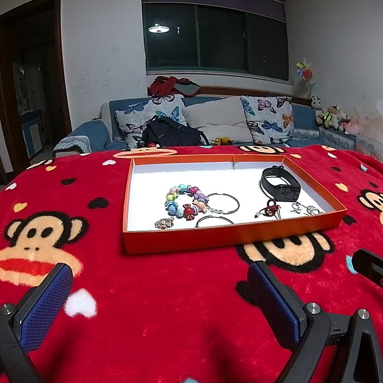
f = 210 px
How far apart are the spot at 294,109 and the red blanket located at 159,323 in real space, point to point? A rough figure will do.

About 2.35 m, straight-line.

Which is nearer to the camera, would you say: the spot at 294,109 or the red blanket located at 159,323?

The red blanket located at 159,323 is nearer the lens.

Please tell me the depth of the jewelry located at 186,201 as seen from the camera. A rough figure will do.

0.29 m.

